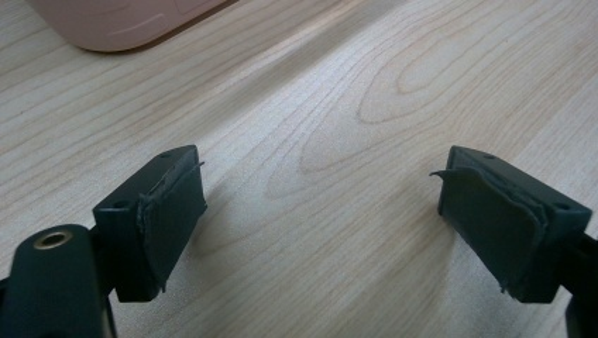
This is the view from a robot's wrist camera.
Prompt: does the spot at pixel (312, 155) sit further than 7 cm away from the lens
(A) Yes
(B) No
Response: A

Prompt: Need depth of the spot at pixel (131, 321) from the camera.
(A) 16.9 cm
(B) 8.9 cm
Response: B

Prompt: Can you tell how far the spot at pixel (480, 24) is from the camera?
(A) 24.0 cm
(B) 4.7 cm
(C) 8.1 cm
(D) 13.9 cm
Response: D

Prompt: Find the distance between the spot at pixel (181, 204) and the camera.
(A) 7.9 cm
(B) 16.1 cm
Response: A

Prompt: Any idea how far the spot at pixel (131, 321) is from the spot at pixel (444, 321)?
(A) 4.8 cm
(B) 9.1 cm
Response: B

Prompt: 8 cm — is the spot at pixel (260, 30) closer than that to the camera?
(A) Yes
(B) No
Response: B

